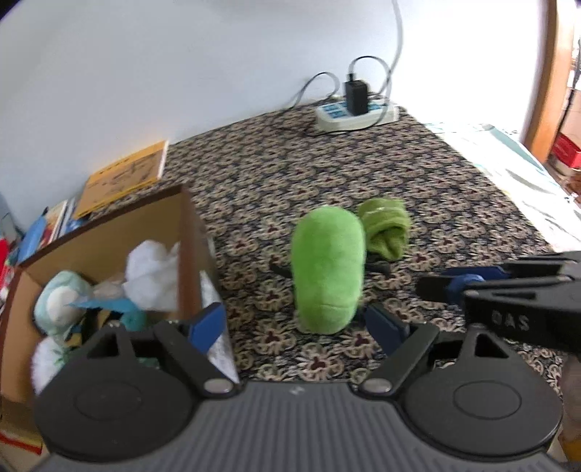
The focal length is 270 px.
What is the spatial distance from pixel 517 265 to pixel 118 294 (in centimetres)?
36.7

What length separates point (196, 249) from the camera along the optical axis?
0.820 ft

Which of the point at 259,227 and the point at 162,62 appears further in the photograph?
the point at 162,62

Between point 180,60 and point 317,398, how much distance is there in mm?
675

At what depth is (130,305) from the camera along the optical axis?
23.3 centimetres

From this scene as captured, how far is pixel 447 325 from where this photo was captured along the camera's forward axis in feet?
0.80

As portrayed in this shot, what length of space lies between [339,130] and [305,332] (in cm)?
36.9

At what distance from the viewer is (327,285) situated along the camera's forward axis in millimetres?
229

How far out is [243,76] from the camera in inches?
21.85

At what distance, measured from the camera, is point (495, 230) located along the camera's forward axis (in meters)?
0.31

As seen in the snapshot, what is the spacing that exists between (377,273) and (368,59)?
2.010ft

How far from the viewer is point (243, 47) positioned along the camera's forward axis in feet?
1.64

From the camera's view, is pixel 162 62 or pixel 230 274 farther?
pixel 162 62

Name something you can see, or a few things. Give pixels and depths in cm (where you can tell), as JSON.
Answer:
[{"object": "cardboard box", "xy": [189, 251], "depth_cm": 22.4}, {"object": "patterned cover", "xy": [454, 203], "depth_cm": 35.2}, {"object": "yellow booklet", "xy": [125, 178], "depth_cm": 51.8}, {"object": "pale mint plush", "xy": [59, 300]}, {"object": "green towel", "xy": [384, 229], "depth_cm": 29.2}, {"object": "green plush", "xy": [328, 271], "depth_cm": 23.7}]

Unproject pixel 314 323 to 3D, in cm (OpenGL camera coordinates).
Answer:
(1.3, -7.1, -22.6)

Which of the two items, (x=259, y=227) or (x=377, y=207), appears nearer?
(x=377, y=207)

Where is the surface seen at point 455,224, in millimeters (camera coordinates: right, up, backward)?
(215, 23, -328)

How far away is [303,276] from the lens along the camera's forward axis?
0.24m
